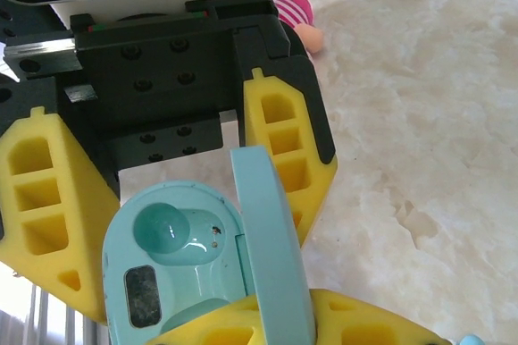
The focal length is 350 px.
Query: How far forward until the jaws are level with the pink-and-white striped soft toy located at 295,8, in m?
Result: Looks like 0.401 m.
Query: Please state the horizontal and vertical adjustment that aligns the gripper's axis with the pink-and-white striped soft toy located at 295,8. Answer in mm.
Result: Shift 12 mm to the right and 70 mm up.
